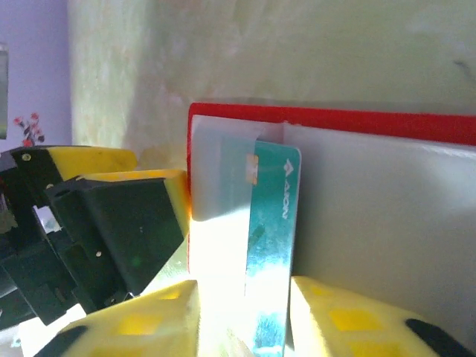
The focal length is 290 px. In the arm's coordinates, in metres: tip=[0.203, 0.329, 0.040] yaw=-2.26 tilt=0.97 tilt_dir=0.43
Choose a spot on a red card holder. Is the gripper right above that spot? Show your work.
Red card holder: at (335, 120)
Going straight down, the gripper lands at: (283, 278)
Error right in the image ≈ 0.016 m
Error up in the image ≈ 0.055 m
Image right, in the arm's axes = (cos(yaw), sin(yaw)) = (cos(-2.26), sin(-2.26)) = (-0.636, -0.772)
Image up, in the arm's axes = (-sin(yaw), cos(yaw)) = (0.772, -0.636)
Move = error right × image right + error up × image up = 0.016 × (-0.636, -0.772) + 0.055 × (0.772, -0.636) = (0.032, -0.047) m
New position = tip + move = (0.203, 0.329) + (0.032, -0.047) = (0.235, 0.282) m
Length of the move = √(0.032² + (-0.047)²) = 0.057 m
Lined up (within 0.02 m)? 0.057 ≥ 0.02, so no
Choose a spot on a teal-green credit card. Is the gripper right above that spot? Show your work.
Teal-green credit card: at (271, 224)
Going straight down, the gripper lands at: (283, 278)
Error right in the image ≈ -0.005 m
Error up in the image ≈ 0.020 m
Image right, in the arm's axes = (cos(yaw), sin(yaw)) = (cos(-2.26), sin(-2.26)) = (-0.636, -0.772)
Image up, in the arm's axes = (-sin(yaw), cos(yaw)) = (0.772, -0.636)
Move = error right × image right + error up × image up = -0.005 × (-0.636, -0.772) + 0.020 × (0.772, -0.636) = (0.019, -0.009) m
New position = tip + move = (0.203, 0.329) + (0.019, -0.009) = (0.222, 0.320) m
Length of the move = √(0.019² + (-0.009)²) = 0.021 m
Lined up (within 0.02 m)? 0.021 ≥ 0.02, so no
